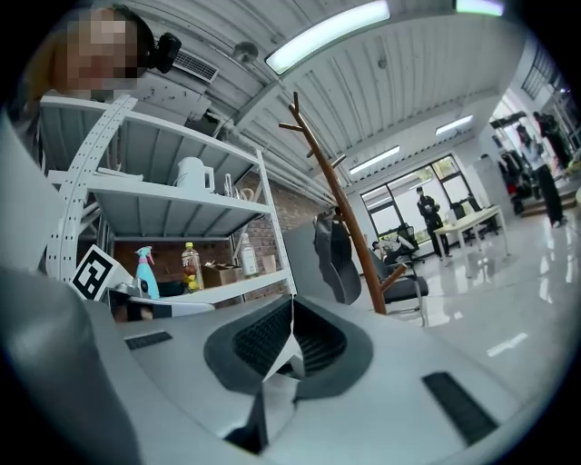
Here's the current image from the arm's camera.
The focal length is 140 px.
Query: How far is the surface at (x=229, y=194) from where the picture was taken? (Unit: centimetres) A rough figure will do. Return JSON.
Result: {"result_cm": 79}
Query: At what distance from the camera does the surface at (x=300, y=240) appear? (Unit: centimetres) A rough figure will do. Return JSON.
Result: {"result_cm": 173}
Query: Work out whether the surface at (x=201, y=206) or the surface at (x=331, y=291) is the more distant one. Return JSON.
Result: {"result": "surface at (x=331, y=291)"}
Query: How far away from the viewer does the surface at (x=264, y=223) sit? (Unit: centimetres) A rough figure will do. Return JSON.
Result: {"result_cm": 182}
Query: In this picture, how far from the camera is the surface at (x=301, y=194)? (Unit: centimetres) A rough figure will do. Return JSON.
Result: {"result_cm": 332}
